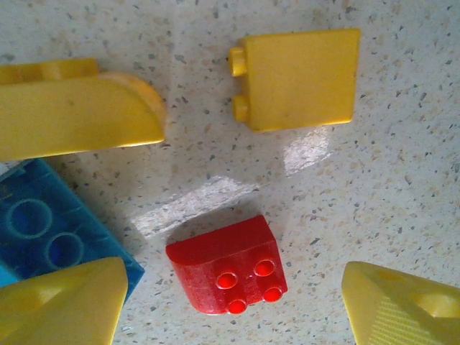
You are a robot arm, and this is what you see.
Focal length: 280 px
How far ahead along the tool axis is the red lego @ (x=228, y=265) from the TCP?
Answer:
About 1.5 cm along the axis.
